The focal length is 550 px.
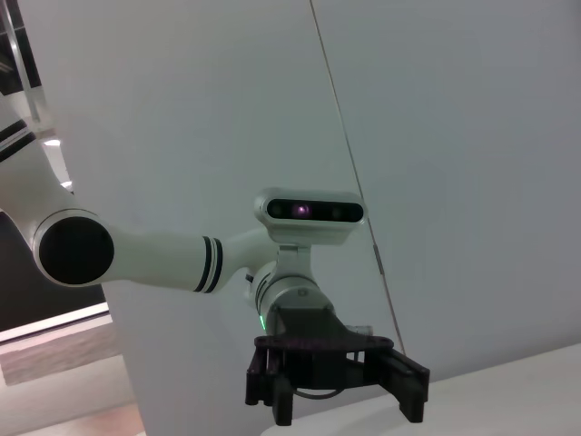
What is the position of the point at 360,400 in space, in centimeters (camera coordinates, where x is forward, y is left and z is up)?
(76.9, -9.0, -25.2)

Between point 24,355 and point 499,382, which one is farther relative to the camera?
point 24,355

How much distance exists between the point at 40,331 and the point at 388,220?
191.85 inches

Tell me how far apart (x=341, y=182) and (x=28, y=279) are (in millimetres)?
4827

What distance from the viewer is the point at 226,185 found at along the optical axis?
30.14 inches

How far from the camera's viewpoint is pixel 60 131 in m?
0.76

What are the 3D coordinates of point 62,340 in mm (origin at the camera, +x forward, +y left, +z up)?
(4859, 2052, -1058)

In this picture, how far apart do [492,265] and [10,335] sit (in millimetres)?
5079

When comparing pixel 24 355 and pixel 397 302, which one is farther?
pixel 24 355

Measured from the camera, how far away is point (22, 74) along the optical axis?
3337 mm

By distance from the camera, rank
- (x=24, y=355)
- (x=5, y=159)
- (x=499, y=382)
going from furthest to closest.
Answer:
(x=24, y=355), (x=499, y=382), (x=5, y=159)

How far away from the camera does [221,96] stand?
76.5 centimetres

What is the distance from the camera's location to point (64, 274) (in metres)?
0.46

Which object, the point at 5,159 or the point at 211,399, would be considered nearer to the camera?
the point at 5,159

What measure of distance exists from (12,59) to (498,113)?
3.41 metres

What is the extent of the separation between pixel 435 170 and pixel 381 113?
0.360 ft

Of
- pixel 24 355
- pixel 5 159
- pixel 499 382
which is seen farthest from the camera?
pixel 24 355

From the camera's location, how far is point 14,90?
339.6cm

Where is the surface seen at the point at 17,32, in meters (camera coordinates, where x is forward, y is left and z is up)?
(3.267, 1.642, 1.103)

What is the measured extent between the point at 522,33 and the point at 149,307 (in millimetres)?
639

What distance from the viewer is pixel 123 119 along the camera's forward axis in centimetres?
76.2

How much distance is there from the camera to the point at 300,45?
0.77 m

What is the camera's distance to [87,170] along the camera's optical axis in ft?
2.50
